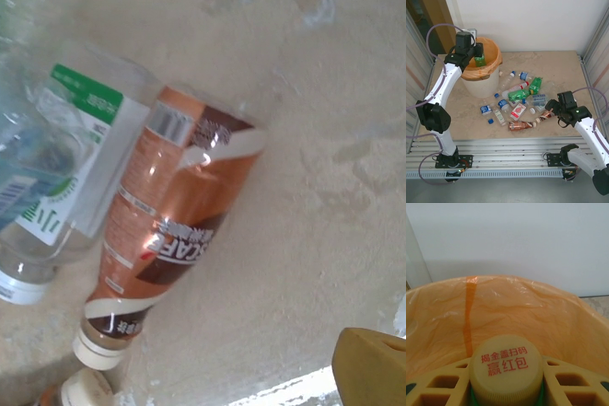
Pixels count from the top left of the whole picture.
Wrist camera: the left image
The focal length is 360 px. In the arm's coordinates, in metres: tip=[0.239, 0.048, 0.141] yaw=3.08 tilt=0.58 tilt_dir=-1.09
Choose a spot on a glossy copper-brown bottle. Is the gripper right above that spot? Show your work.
Glossy copper-brown bottle: at (165, 216)
Going straight down, the gripper lands at: (223, 275)
Offset right in the image ≈ -0.018 m
Offset up in the image ≈ 0.035 m
Image right, in the arm's axes = (cos(yaw), sin(yaw)) = (cos(3.08), sin(3.08)) = (-0.998, 0.062)
Image up, in the arm's axes = (-sin(yaw), cos(yaw)) = (-0.062, -0.998)
Move = offset right * image right + offset up * image up = -0.018 * (-0.998, 0.062) + 0.035 * (-0.062, -0.998) = (0.016, -0.036) m
Target = tip + move = (0.239, 0.048) + (0.016, -0.036) = (0.255, 0.012) m
Length of the move = sqrt(0.016^2 + (-0.036)^2) = 0.039 m
Lined up (within 0.02 m)? 0.039 >= 0.02, so no
